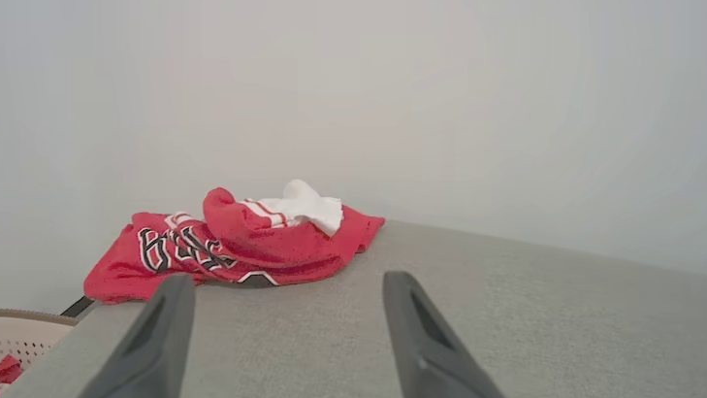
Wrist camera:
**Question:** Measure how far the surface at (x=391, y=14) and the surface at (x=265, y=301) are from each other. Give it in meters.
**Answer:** 0.400 m

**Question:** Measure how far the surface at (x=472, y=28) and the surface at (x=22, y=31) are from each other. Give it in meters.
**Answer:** 0.645 m

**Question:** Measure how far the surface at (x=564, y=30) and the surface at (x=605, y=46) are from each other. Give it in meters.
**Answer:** 0.050 m

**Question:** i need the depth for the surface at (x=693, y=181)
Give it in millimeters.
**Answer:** 632 mm

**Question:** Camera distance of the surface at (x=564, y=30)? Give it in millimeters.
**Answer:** 585 mm

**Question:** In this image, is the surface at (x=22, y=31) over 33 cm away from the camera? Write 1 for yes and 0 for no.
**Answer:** 1

